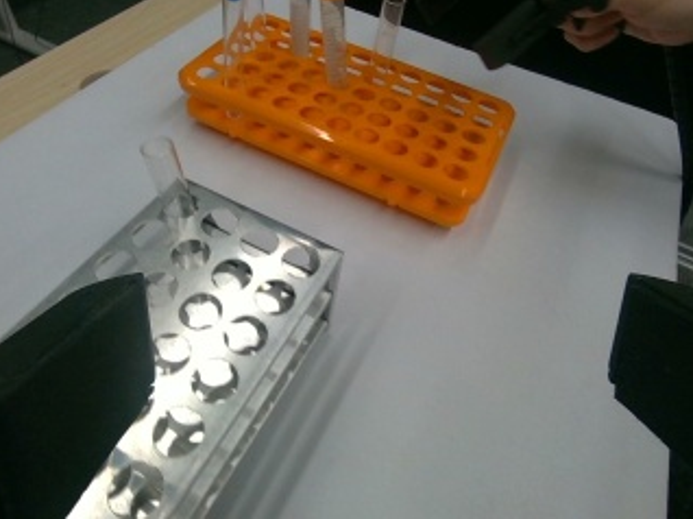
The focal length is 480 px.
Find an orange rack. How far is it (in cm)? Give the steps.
Pixel: (399, 134)
Edge pixels: (203, 55), (490, 170)
Size in the image = √((490 - 203)² + (170 - 55)²) = 309 px
Physical size ≈ 23.8 cm
Depth = focal length × physical size / size in the image = 480 × 23.8 / 309 = 37.0 cm
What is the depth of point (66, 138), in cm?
36.9
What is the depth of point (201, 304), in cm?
21.4
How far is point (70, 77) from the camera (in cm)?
44.9
